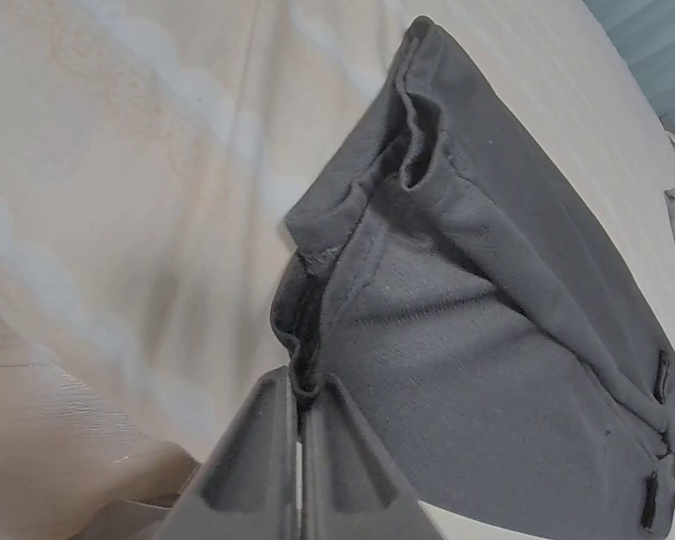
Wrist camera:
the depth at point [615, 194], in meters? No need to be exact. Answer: 0.32 m.
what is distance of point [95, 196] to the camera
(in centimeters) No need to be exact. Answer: 8 cm.
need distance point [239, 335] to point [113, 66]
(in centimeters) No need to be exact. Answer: 9 cm.
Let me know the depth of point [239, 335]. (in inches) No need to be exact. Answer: 4 in.
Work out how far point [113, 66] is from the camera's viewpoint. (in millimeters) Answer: 81 mm.
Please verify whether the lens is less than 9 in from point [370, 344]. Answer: Yep.
